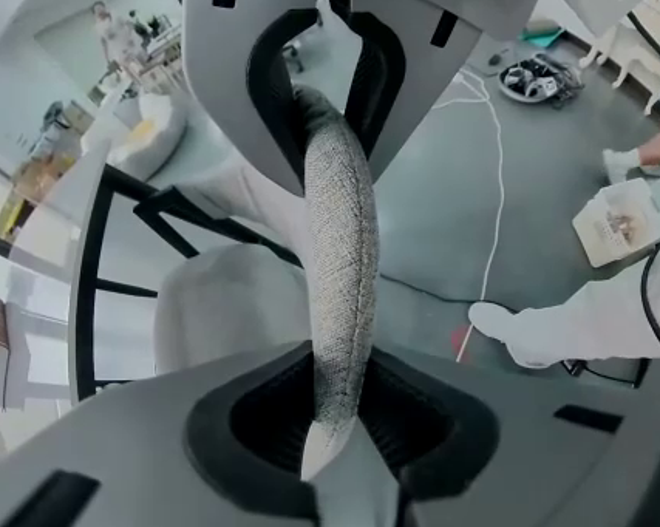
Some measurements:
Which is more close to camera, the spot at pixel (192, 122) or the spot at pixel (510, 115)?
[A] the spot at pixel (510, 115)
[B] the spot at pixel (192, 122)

A

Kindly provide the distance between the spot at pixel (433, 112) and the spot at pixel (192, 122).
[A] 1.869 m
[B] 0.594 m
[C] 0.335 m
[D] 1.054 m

A

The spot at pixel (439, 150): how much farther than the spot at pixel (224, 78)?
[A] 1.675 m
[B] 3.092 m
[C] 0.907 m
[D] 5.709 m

C

